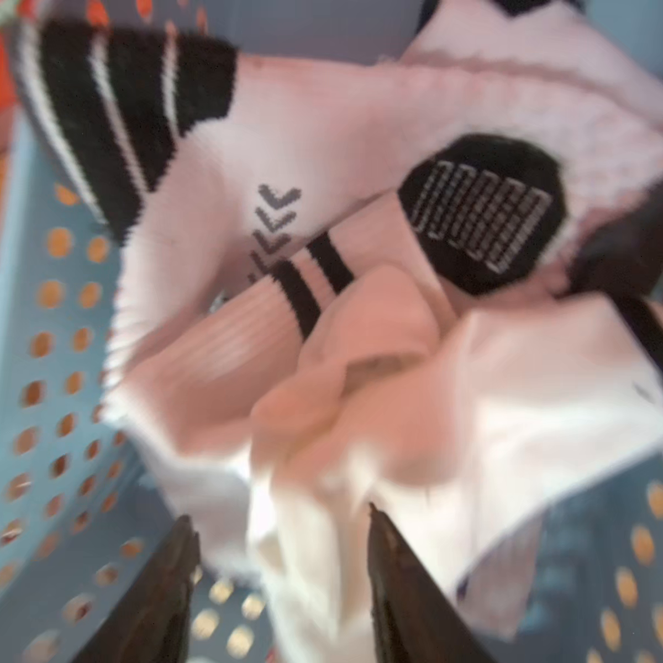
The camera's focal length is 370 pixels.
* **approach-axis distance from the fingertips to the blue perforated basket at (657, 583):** 0.6 cm
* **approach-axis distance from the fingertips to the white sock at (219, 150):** 4.5 cm
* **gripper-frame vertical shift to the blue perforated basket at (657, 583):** down: 2.8 cm
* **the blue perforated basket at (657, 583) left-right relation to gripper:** right
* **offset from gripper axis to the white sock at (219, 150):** left: 1.8 cm and up: 8.2 cm
